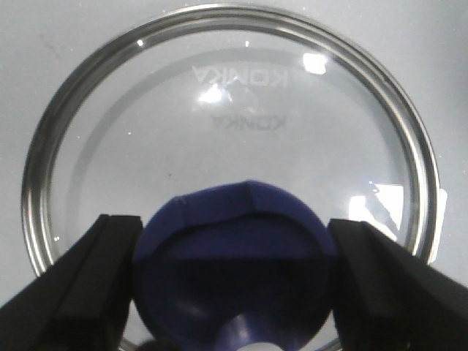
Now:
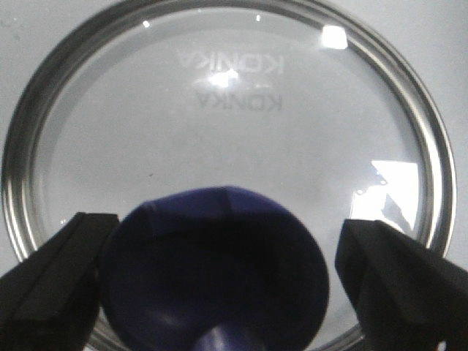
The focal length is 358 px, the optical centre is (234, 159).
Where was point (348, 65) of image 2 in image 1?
[340, 80]
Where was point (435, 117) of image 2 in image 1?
[418, 125]
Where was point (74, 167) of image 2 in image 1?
[91, 175]
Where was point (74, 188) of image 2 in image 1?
[91, 195]
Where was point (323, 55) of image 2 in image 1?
[317, 72]
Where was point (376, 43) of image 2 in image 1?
[364, 60]
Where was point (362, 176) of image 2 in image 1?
[356, 181]
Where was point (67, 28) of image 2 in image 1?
[90, 50]
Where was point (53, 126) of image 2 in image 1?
[74, 137]
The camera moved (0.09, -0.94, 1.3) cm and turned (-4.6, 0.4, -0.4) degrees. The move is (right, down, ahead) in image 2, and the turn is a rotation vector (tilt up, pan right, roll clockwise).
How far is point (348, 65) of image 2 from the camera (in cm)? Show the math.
Same point in image 1: (340, 80)
Lens distortion: small
Corrected for the turn = (340, 80) rotated by (4.6, -0.4, 0.4) degrees = (340, 50)
Parallax in y = 50 - 65 = -15 px
Pixels from centre = 50 - 159 = -109 px
Depth = (focal length * move down - pixels from centre * move ahead) / parallax = (358 * (-0.94) - (-109) * 1.3) / (-15) = (-336.52 - (-141.7)) / (-15) = -194.82 / (-15) = 13.0 cm
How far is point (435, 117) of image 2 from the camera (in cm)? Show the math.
Same point in image 1: (418, 125)
Lens distortion: small
Corrected for the turn = (418, 125) rotated by (4.6, -0.4, 0.4) degrees = (417, 97)
Parallax in y = 97 - 117 = -20 px
Pixels from centre = 97 - 159 = -62 px
Depth = (focal length * move down - pixels from centre * move ahead) / parallax = (358 * (-0.94) - (-62) * 1.3) / (-20) = (-336.52 - (-80.6)) / (-20) = -255.92 / (-20) = 12.8 cm
